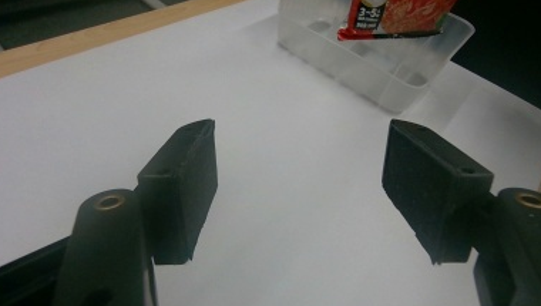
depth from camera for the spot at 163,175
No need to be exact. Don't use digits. seven centimetres
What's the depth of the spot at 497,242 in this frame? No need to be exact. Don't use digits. six centimetres
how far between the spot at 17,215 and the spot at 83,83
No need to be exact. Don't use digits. sixteen centimetres
